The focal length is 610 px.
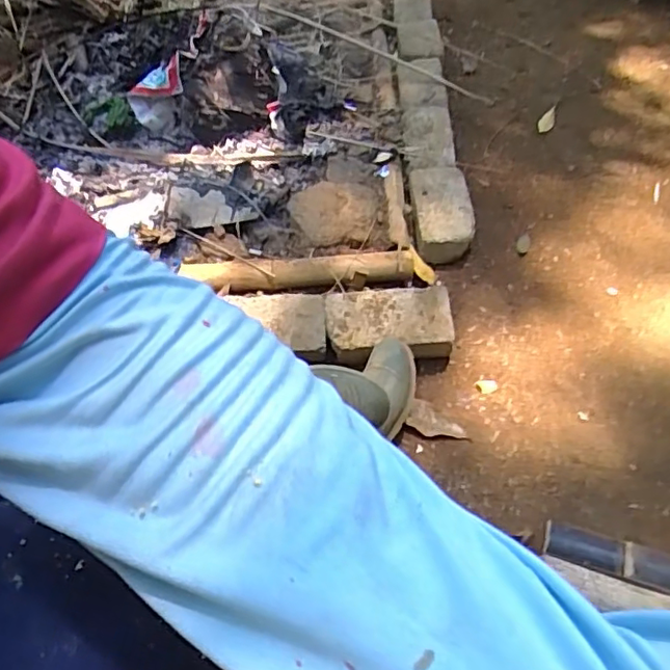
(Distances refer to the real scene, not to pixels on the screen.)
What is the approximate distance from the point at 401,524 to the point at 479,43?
187.8 centimetres

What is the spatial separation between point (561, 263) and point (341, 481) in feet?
3.701

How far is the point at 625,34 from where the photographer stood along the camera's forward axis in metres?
1.694

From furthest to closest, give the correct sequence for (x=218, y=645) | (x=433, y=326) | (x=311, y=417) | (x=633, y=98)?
(x=633, y=98)
(x=433, y=326)
(x=311, y=417)
(x=218, y=645)

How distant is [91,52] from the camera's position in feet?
6.224

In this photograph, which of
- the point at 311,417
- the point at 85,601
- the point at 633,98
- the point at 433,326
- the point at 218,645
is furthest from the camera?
the point at 633,98

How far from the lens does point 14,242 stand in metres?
0.187

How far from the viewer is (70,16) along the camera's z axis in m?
1.926

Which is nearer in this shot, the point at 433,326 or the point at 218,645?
the point at 218,645

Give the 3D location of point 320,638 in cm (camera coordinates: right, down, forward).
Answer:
(-0.4, 8.1, 16.7)

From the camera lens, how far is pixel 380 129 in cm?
140.8

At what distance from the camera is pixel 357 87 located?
1502mm

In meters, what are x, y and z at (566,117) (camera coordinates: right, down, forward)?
(0.538, -0.509, 1.457)

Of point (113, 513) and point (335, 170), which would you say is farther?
point (335, 170)

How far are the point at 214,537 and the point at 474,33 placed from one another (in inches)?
73.36

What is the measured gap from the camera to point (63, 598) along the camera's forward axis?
0.895 ft

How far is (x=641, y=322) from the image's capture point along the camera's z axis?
113.1 cm

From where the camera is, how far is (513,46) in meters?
1.696

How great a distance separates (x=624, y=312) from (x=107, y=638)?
3.560 feet

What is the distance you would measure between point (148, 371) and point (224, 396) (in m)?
0.027

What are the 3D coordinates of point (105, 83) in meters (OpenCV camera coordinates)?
(-0.662, -0.725, 1.677)

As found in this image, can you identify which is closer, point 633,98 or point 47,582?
point 47,582

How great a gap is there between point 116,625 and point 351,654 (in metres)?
0.157
